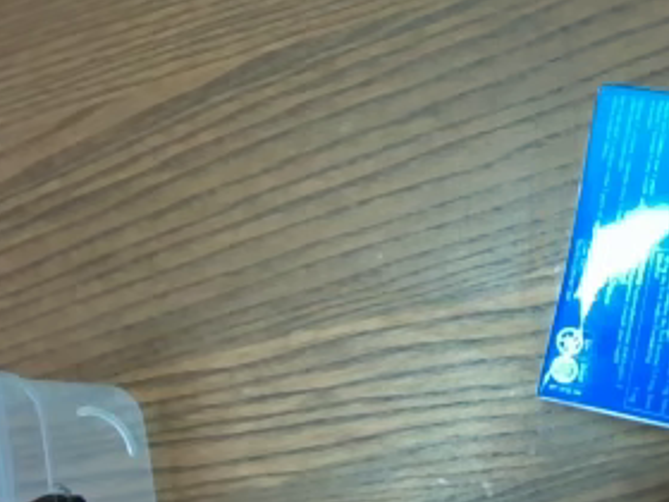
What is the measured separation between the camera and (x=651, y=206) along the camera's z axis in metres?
0.251

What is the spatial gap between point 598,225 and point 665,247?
24 mm

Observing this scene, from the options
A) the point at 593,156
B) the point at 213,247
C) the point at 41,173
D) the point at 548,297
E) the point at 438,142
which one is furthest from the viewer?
the point at 41,173

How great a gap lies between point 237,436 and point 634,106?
19.5 centimetres

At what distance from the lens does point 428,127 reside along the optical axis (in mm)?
311

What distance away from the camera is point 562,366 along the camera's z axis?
254mm

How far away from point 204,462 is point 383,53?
18.0cm

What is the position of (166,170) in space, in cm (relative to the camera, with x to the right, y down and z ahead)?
(-7.0, -3.4, 34.5)

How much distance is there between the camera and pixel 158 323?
333mm

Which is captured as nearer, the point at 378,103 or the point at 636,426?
the point at 636,426

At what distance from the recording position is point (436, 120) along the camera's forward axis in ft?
1.019

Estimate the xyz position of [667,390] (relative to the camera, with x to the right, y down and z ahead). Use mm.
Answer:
(110, 46, 242)

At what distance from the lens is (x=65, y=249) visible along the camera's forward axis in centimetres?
35.2

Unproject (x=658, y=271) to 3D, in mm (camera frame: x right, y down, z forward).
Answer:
(109, 7, 247)

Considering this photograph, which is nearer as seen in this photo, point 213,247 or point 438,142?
point 438,142

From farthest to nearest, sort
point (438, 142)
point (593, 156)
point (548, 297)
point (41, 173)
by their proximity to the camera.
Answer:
1. point (41, 173)
2. point (438, 142)
3. point (548, 297)
4. point (593, 156)

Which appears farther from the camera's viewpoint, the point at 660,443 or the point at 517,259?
the point at 517,259

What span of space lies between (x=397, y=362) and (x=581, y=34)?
0.148 metres

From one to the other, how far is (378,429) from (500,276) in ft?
0.244

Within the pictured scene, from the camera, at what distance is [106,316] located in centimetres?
34.0

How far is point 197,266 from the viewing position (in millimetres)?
332

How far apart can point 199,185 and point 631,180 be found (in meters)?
0.178

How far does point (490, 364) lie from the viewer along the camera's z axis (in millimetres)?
286
